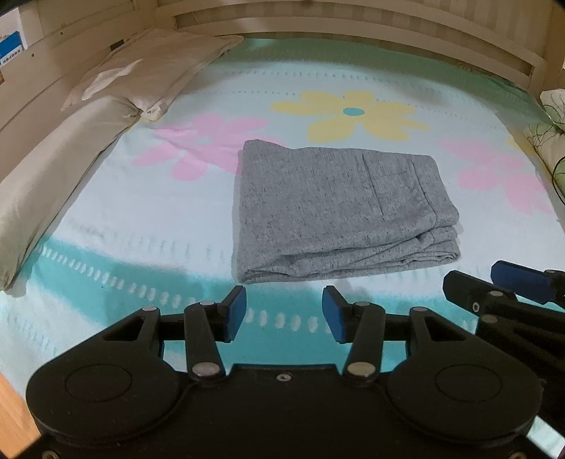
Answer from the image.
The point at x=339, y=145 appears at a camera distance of 48.1 centimeters.
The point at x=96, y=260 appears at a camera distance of 34.6 centimeters.
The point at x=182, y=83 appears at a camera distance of 68.2 centimeters.
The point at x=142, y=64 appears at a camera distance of 65.4 centimeters.
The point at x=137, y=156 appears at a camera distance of 48.7 centimeters.
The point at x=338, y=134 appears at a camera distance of 50.2 centimeters.
